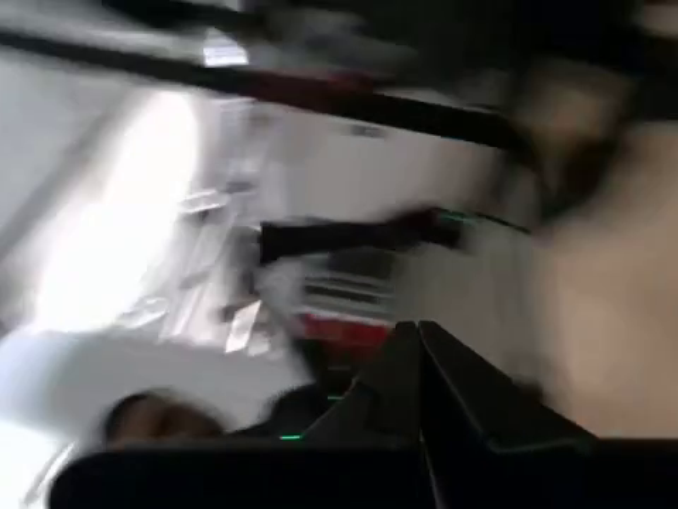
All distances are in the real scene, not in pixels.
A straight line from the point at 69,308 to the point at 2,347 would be 0.8ft long.
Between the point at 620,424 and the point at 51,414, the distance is 6.7ft.
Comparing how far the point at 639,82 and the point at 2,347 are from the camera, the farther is the point at 2,347.
